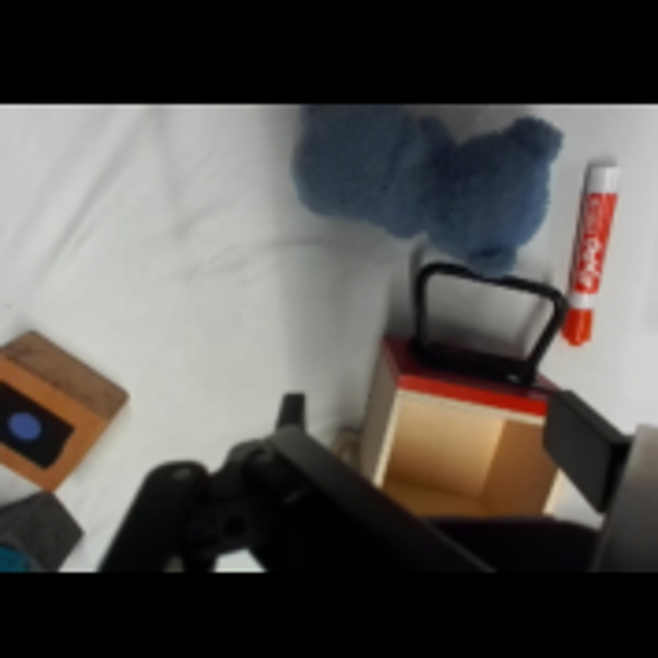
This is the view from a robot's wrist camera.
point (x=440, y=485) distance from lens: 368 mm.
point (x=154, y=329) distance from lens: 342 mm.
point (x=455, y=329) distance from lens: 335 mm.
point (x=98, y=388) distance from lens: 343 mm.
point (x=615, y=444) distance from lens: 112 mm.
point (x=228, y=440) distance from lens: 372 mm.
